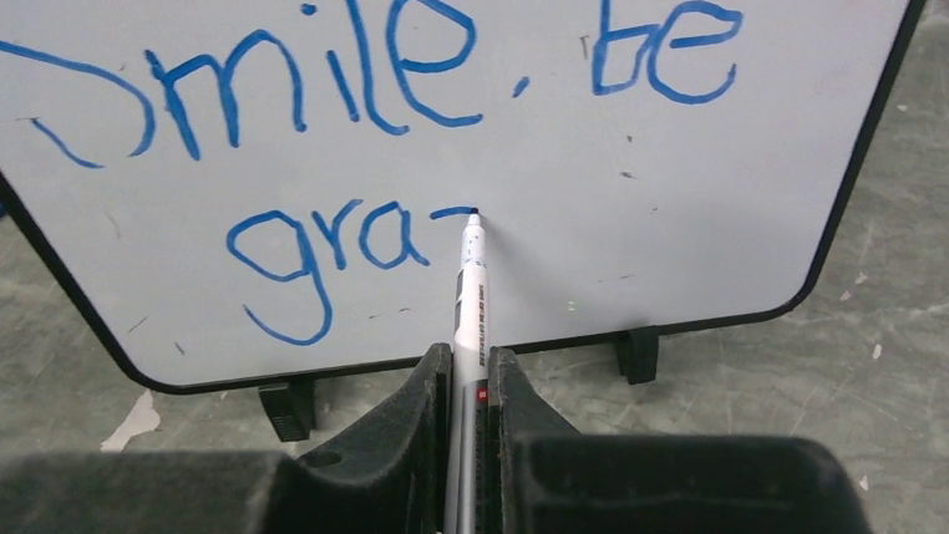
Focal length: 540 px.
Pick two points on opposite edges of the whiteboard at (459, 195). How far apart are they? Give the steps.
True size ≈ 29.8 cm
Edge pixels: (4, 195), (843, 195)
Apparent size = 843 - 4 = 839 px
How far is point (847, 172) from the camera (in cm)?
20.4
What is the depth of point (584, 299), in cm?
22.7
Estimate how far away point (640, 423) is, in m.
0.26
